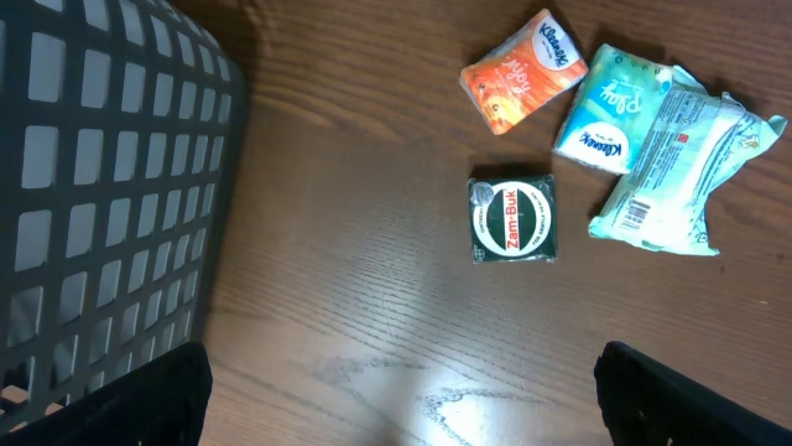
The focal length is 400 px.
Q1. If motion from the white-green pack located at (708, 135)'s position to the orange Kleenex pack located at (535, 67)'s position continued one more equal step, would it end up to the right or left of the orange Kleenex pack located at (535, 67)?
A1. left

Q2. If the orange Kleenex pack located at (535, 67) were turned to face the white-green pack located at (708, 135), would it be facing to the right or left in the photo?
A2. right

